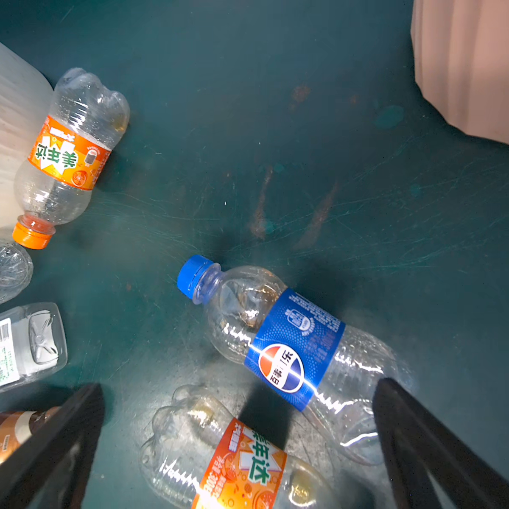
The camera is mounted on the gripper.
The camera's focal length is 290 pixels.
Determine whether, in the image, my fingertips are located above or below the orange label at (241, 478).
above
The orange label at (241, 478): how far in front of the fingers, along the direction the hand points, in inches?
1.1 in
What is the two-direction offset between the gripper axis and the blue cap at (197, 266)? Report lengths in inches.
0.8 in left and 1.0 in down
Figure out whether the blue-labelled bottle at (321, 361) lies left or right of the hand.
right
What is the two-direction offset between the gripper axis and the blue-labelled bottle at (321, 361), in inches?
2.1 in right and 1.6 in down
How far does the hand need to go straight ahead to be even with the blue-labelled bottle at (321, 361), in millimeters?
48 mm
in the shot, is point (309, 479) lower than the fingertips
yes
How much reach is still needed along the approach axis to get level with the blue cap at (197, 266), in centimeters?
11.3 cm
